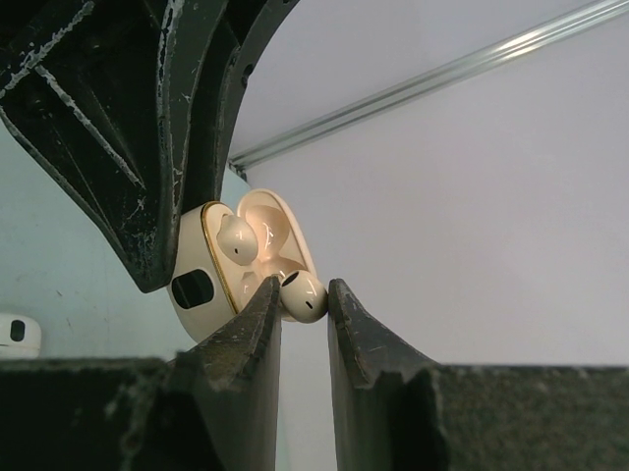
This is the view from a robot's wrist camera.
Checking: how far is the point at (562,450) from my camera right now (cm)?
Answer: Around 3.1 cm
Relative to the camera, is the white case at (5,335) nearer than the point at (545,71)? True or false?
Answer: True
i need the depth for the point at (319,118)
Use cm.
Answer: Around 91.0 cm
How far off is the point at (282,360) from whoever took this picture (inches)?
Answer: Around 31.7 in
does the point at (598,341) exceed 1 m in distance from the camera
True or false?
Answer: False
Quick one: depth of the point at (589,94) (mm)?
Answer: Around 727 mm
